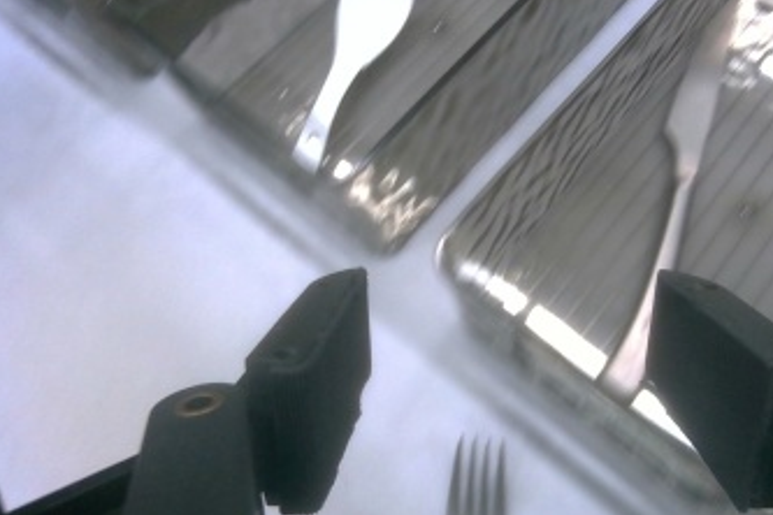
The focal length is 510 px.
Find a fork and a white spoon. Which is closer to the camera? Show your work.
Fork: at (477, 497), depth ≈ 20.8 cm
White spoon: at (363, 33), depth ≈ 27.8 cm
Comparison: 20.8 < 27.8
Closer to the camera: fork
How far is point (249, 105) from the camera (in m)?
0.286
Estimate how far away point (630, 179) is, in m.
0.250
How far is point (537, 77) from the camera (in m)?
0.253
